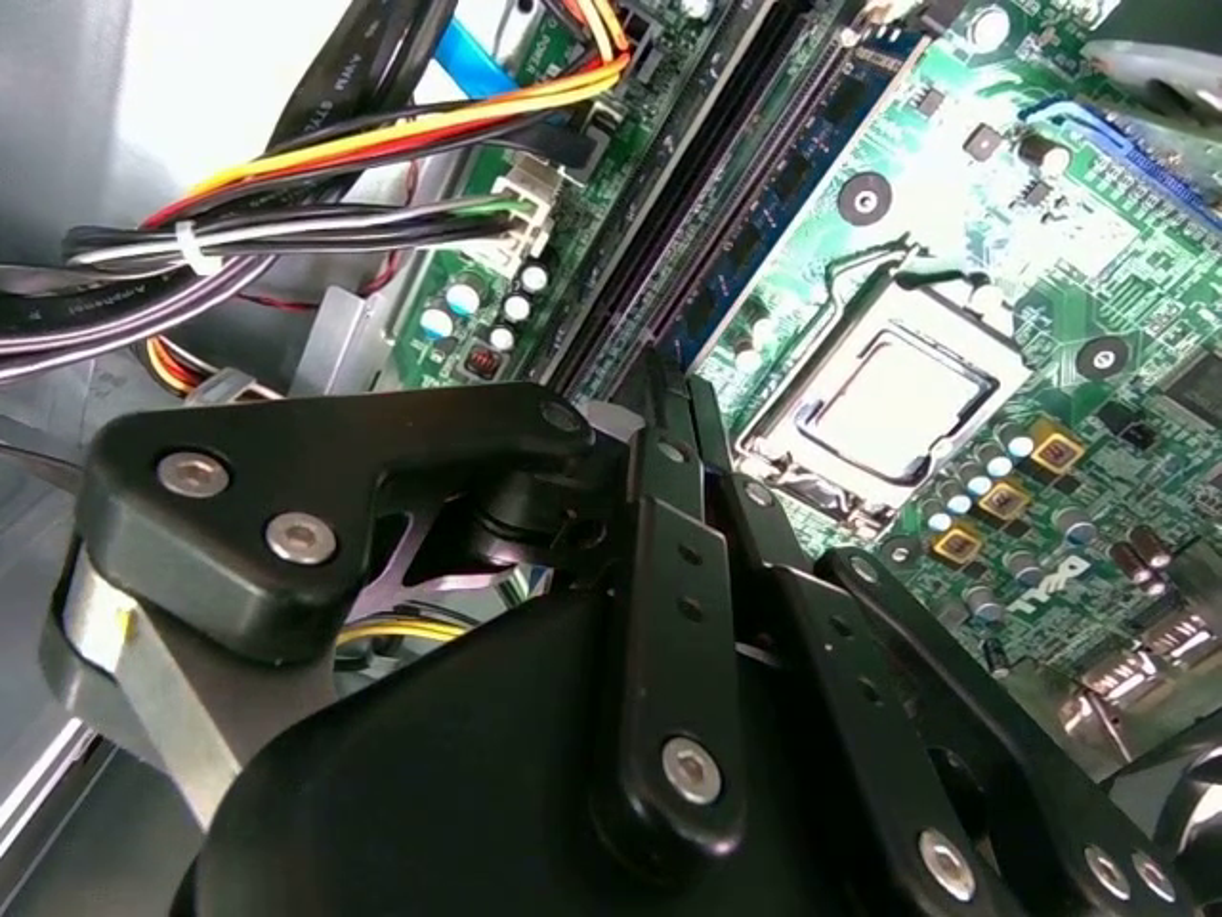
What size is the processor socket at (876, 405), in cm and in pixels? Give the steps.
Physical span ~ 6.6 cm
Opposite edges: (793, 494), (969, 308)
Span in the image = sqrt((969 - 793)**2 + (494 - 308)**2) = 256 px
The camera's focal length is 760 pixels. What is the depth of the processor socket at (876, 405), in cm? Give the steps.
Distance from the camera = focal length * physical span / span in the image = 760 * 6.6 / 256 = 19.6 cm
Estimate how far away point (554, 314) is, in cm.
17.8
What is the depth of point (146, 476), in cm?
7.1
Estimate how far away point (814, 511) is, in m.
0.216
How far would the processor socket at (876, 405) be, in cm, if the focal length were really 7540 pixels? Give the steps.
Distance from the camera = focal length * physical span / span in the image = 7540 * 6.6 / 256 = 194.4 cm
